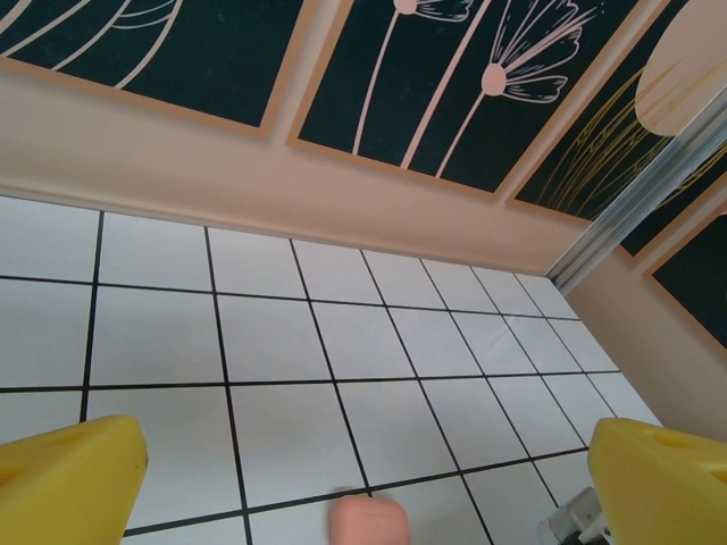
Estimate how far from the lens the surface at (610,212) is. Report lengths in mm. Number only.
761

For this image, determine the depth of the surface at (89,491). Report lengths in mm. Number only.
75

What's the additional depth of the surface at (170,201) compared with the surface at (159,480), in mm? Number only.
201

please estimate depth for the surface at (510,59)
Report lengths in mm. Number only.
500

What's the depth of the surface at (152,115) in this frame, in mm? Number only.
424

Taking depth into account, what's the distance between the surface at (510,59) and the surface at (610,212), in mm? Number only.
391

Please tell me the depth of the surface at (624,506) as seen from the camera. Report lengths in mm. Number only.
82

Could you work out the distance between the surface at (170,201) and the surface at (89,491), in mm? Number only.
466

